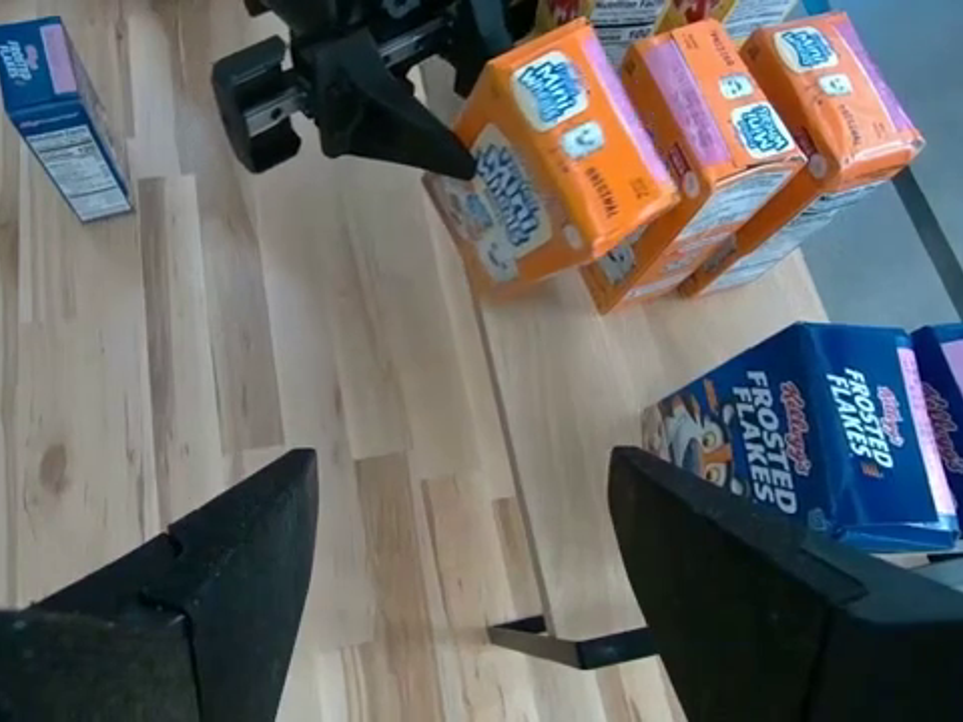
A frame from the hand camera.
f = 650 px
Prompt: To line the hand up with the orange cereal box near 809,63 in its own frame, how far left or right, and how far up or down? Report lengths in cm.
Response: right by 15.0 centimeters, up by 7.7 centimeters

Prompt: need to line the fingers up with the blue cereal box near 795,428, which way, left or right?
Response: right

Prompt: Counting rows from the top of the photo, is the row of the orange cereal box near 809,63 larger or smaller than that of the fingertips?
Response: smaller

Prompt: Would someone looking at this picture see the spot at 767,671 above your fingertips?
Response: no

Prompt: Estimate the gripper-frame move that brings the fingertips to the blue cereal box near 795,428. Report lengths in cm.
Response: right by 12.0 centimeters, down by 4.2 centimeters, forward by 10.2 centimeters

